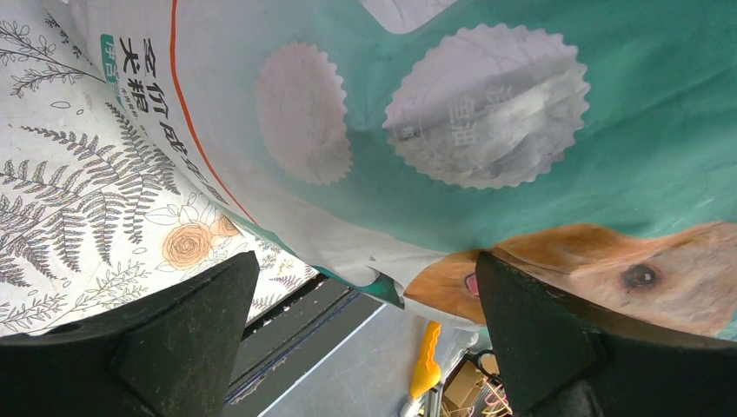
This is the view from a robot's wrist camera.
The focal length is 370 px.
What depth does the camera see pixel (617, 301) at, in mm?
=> 133 millimetres.
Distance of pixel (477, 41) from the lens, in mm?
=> 81 millimetres.
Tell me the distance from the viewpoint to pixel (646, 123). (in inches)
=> 3.1 inches.
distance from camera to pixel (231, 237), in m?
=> 0.331 metres.
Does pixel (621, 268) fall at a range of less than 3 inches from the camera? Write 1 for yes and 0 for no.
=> 0
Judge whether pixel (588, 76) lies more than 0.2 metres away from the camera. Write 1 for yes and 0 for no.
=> 0
